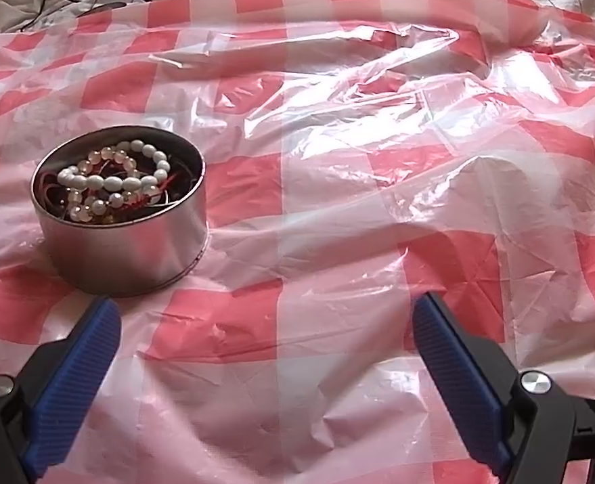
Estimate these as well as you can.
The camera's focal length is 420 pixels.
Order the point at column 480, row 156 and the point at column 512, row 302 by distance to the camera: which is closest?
The point at column 512, row 302.

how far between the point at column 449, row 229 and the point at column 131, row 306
The distance is about 157 millimetres.

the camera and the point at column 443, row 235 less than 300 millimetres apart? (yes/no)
yes

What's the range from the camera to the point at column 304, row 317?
171 millimetres from the camera.

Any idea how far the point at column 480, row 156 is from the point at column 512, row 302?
~87 millimetres

